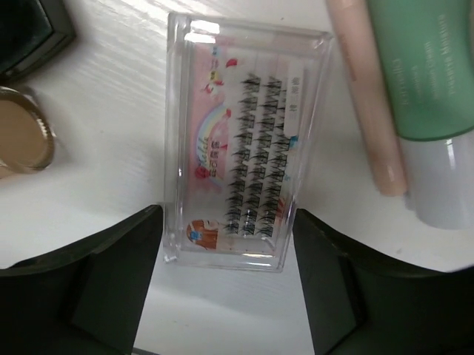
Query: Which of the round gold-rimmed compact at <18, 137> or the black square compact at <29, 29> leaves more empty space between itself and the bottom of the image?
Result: the black square compact
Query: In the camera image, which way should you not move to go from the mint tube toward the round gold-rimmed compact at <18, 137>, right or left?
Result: right
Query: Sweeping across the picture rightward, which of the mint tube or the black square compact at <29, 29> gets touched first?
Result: the black square compact
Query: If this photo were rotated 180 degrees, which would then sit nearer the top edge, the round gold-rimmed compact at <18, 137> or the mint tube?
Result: the round gold-rimmed compact
